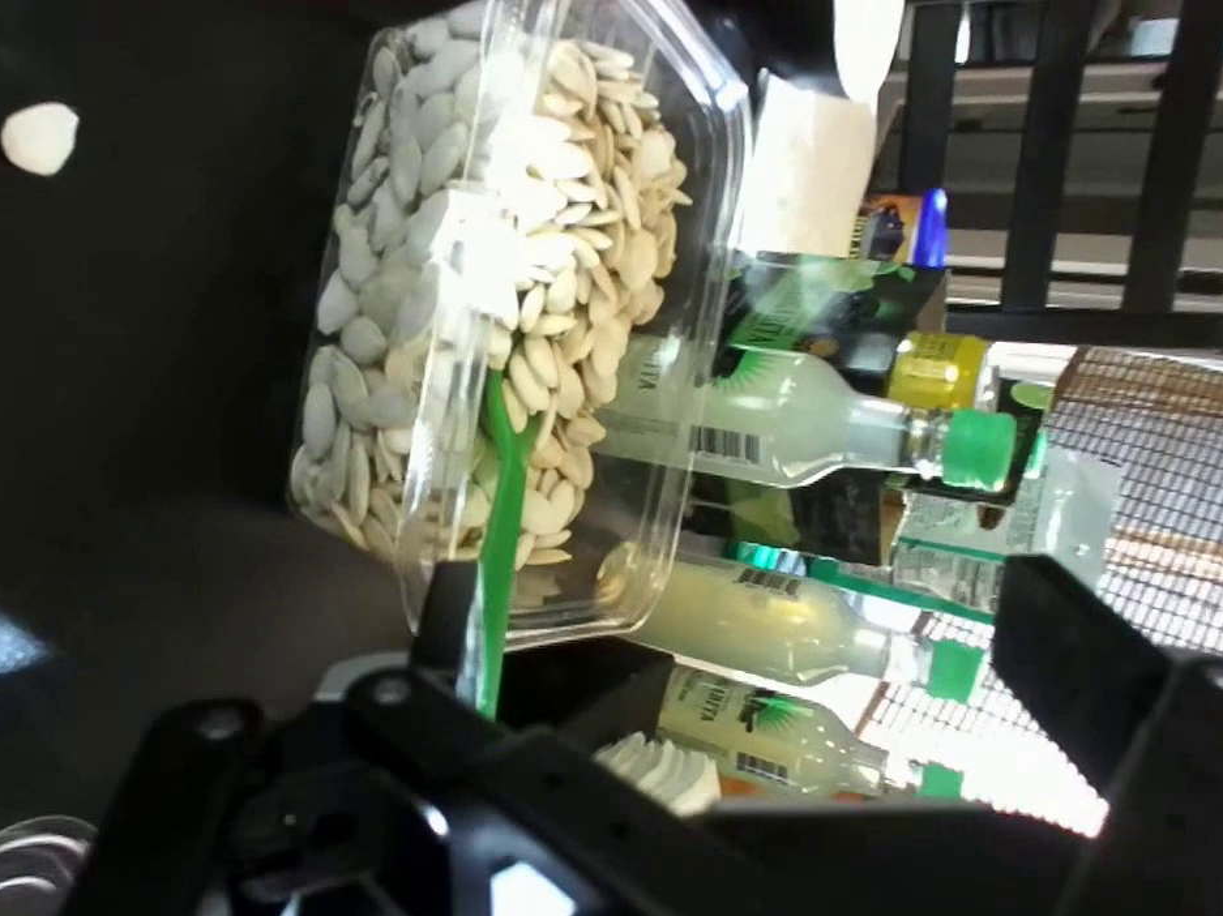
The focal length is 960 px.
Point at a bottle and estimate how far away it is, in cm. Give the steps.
Location: (757, 621)
Endpoints: (797, 684), (820, 582)
Size in the image = √((820 − 797)² + (684 − 582)²) = 105 px
Real size ≈ 4.4 cm
Depth = focal length × real size ÷ size in the image = 960 × 4.4 ÷ 105 = 40.2 cm
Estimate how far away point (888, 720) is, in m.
0.475
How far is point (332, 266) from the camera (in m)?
0.259
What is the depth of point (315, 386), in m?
0.257
